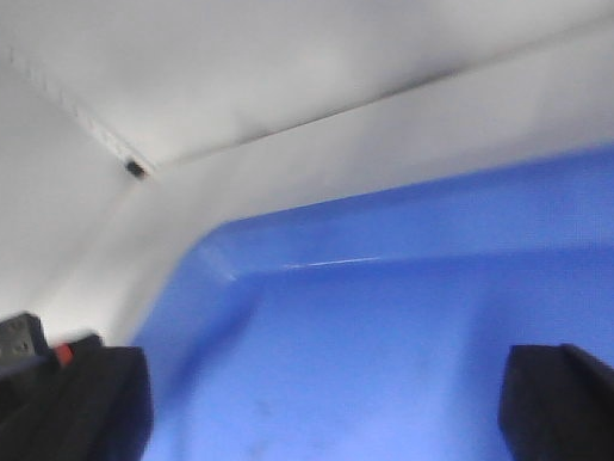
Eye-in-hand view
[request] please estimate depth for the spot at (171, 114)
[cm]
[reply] 57.5cm.
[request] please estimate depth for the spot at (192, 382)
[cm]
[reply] 33.9cm.
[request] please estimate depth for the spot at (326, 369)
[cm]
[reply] 27.8cm.
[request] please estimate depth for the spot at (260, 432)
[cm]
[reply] 27.9cm.
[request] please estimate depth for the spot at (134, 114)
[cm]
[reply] 60.0cm.
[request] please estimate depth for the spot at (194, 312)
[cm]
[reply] 37.2cm.
